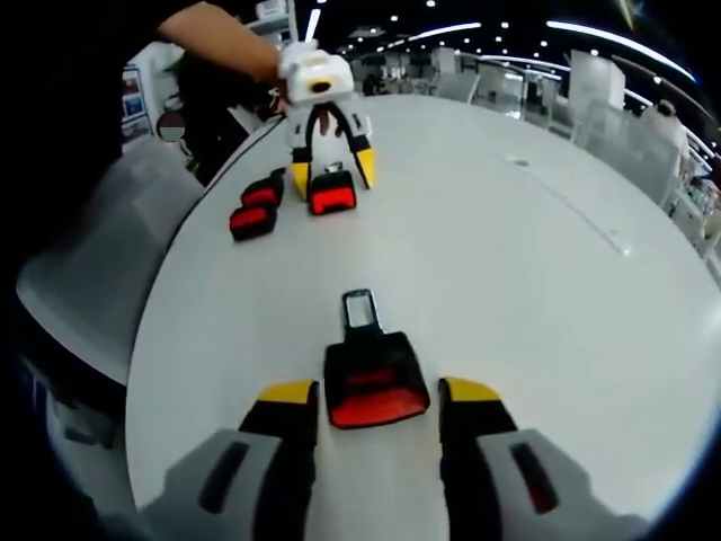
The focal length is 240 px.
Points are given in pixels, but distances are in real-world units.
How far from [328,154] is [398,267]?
320 mm

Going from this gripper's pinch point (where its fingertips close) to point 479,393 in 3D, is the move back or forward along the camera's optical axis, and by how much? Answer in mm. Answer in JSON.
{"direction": "back", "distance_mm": 44}

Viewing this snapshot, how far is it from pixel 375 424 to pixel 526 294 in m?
0.15

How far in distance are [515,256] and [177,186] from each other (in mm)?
566

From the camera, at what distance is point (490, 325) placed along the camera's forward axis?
0.15 metres

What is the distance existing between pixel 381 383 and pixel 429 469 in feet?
0.20

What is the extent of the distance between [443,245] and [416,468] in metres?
0.17

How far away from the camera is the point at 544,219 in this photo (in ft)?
0.73

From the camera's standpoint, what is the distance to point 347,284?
183mm

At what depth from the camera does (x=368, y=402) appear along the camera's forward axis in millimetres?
97

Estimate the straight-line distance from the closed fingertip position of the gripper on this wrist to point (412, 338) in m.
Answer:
0.04

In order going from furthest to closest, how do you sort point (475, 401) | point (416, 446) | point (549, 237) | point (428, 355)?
1. point (549, 237)
2. point (428, 355)
3. point (416, 446)
4. point (475, 401)

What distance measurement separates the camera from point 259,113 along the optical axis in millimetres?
1099

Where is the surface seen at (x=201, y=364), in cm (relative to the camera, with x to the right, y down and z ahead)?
(-12.9, 6.8, 14.1)

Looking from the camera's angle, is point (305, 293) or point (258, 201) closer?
point (305, 293)

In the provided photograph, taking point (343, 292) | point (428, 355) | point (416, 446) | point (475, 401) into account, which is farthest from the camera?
point (343, 292)

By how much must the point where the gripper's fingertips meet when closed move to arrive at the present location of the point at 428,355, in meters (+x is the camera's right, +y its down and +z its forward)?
(0.033, -0.013, 0.013)

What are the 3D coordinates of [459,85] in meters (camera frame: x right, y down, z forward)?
(0.586, -1.236, 1.085)

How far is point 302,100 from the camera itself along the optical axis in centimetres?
21.2

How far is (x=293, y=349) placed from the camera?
14.8 centimetres

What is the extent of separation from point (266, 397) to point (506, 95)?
5995 mm

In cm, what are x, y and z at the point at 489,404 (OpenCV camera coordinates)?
(4.6, 4.8, 7.2)

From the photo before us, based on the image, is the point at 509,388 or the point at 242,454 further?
the point at 509,388

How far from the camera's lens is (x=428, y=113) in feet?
2.26

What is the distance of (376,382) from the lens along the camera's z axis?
4.03 inches

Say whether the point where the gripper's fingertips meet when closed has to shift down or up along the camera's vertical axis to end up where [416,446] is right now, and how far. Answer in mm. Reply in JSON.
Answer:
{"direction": "down", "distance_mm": 29}

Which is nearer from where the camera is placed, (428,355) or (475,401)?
(475,401)
